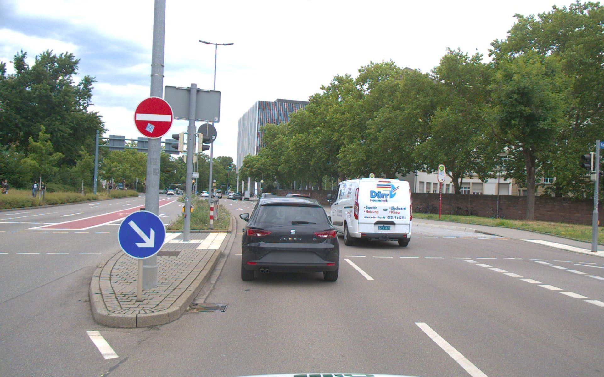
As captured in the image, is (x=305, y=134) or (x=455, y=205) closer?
(x=455, y=205)

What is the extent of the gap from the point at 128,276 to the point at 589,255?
13.5 m

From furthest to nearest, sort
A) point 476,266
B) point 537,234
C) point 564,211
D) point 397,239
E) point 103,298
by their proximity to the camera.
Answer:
point 564,211 > point 537,234 > point 397,239 > point 476,266 > point 103,298

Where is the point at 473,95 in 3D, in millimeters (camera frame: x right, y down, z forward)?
(18928, -9747, 57754)

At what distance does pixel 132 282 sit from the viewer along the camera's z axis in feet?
27.1

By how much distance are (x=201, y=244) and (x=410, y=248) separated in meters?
6.25

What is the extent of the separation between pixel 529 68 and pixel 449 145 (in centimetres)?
2180

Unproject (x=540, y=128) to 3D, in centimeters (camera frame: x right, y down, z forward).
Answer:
(1385, -319, 3008)

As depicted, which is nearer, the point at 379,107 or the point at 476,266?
the point at 476,266

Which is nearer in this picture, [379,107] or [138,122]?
[138,122]

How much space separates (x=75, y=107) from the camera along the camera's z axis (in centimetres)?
6714

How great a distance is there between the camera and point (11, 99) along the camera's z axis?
6452 cm

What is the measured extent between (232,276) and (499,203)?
1847 inches

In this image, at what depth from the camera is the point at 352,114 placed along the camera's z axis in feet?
202

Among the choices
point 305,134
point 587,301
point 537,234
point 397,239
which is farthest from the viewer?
point 305,134

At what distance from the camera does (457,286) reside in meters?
8.94

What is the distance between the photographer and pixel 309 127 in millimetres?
75548

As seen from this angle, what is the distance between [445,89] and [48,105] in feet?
159

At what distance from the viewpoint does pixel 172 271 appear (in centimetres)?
938

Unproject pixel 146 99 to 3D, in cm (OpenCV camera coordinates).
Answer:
(-246, -126, 776)

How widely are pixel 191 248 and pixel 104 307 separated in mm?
7685

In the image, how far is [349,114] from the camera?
207 ft

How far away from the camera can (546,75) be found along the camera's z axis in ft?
109
